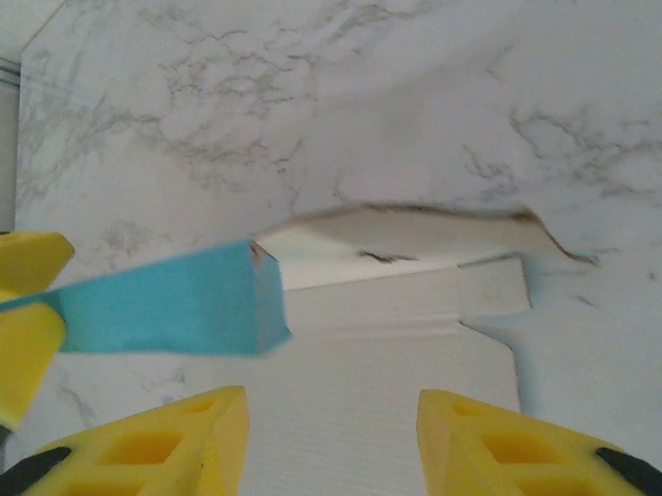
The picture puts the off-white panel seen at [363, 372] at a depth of 22.3 centimetres.
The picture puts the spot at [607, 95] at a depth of 16.2 centimetres.
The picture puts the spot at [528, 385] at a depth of 17.3 centimetres.
